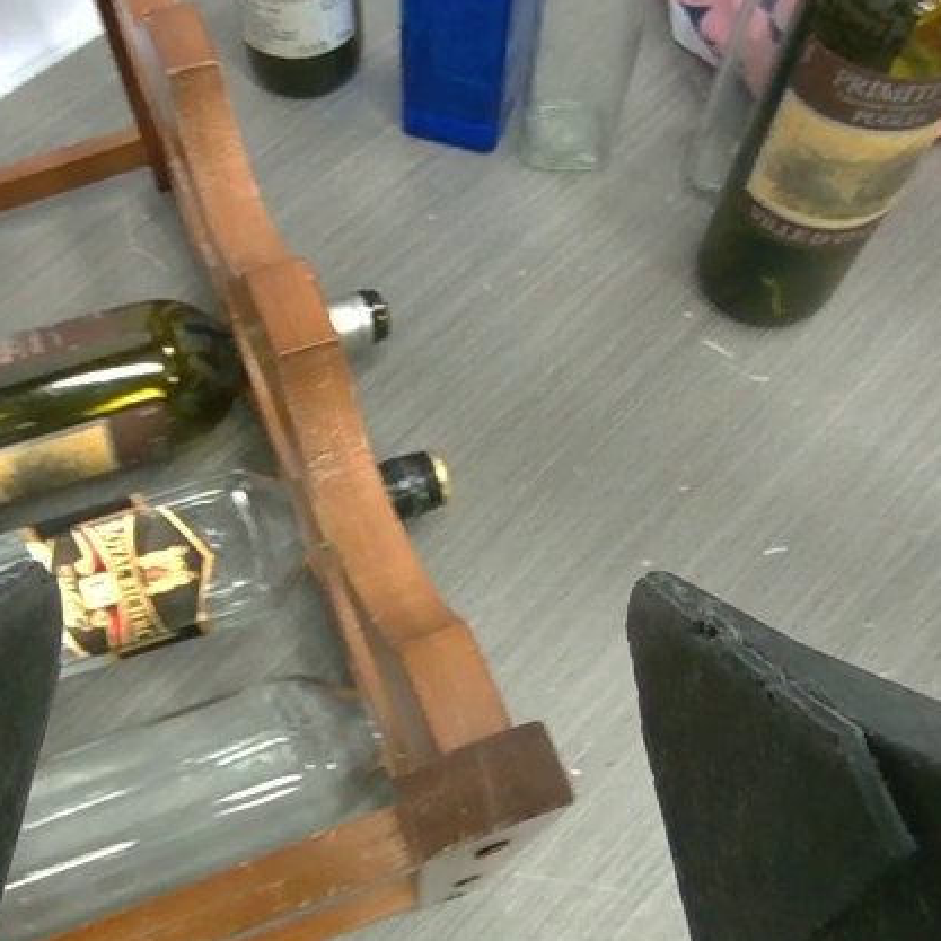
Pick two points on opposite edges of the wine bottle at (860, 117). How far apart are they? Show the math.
True size ~ 6.6 cm
Edges: (773, 83), (930, 145)
Apparent size = sqrt((930 - 773)**2 + (145 - 83)**2) = 169 px
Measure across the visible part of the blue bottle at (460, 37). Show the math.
True size ~ 7.0 cm
Edges: (402, 37), (535, 37)
Apparent size = 535 - 402 = 133 px
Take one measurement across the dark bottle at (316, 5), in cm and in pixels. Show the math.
True size ~ 6.8 cm
Edges: (241, 11), (360, 3)
Apparent size = sqrt((360 - 241)**2 + (11 - 3)**2) = 119 px
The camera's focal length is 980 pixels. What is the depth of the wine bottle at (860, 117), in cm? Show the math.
Distance from the camera = focal length * true size / apparent size = 980 * 6.6 / 169 = 38.3 cm
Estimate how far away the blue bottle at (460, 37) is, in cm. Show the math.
Distance from the camera = focal length * true size / apparent size = 980 * 7.0 / 133 = 51.6 cm
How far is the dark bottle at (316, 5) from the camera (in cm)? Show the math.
Distance from the camera = focal length * true size / apparent size = 980 * 6.8 / 119 = 56.0 cm
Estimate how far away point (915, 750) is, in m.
0.076
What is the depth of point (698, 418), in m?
0.493
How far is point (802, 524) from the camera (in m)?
0.465
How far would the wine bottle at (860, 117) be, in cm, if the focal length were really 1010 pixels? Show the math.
Distance from the camera = focal length * true size / apparent size = 1010 * 6.6 / 169 = 39.4 cm
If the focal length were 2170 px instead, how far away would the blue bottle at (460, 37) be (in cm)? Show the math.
Distance from the camera = focal length * true size / apparent size = 2170 * 7.0 / 133 = 114.2 cm
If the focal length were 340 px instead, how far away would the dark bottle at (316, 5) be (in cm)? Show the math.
Distance from the camera = focal length * true size / apparent size = 340 * 6.8 / 119 = 19.4 cm
